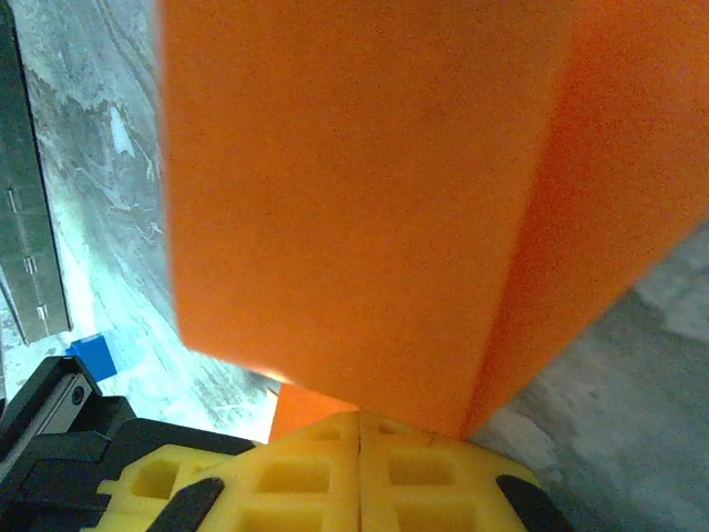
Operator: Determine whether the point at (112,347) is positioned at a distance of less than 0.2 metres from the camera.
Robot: No.
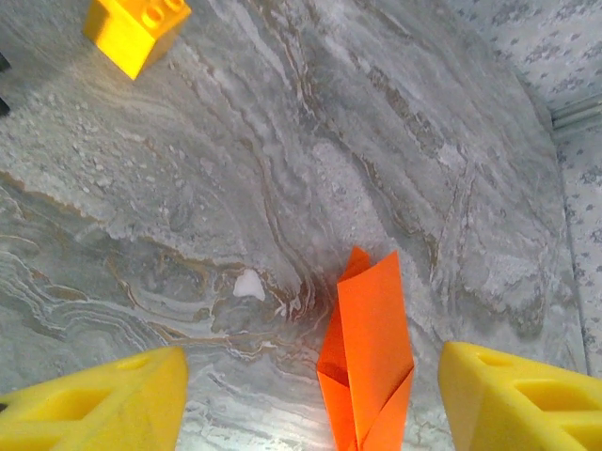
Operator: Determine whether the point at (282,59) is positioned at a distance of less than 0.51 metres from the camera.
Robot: Yes.
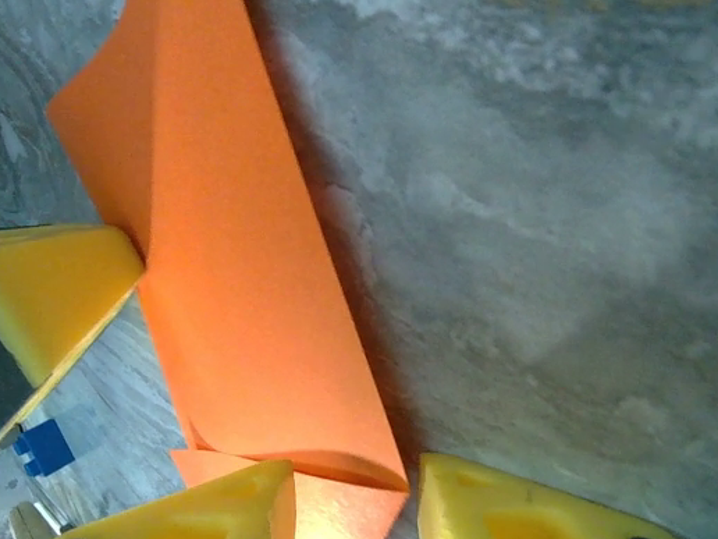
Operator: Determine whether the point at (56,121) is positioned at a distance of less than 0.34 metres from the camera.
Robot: Yes.
